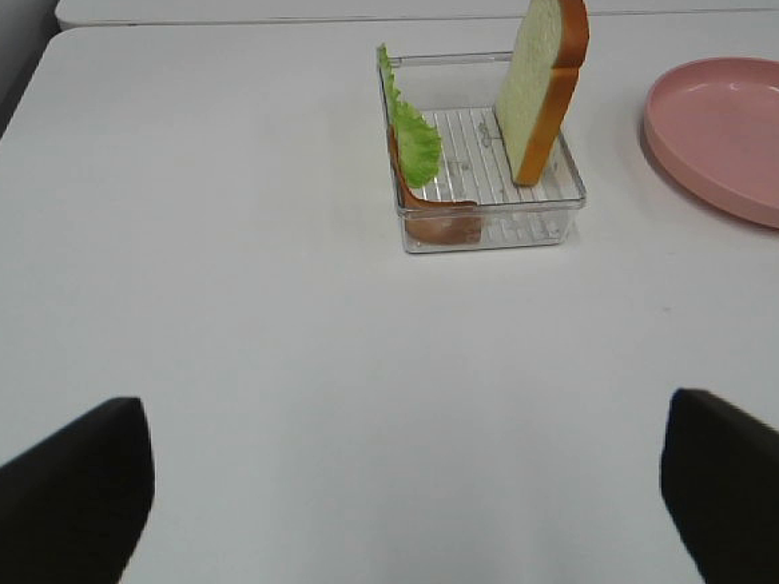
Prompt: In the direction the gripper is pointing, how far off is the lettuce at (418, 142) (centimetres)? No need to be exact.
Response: Approximately 42 cm.

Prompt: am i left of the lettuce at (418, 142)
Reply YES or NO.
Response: YES

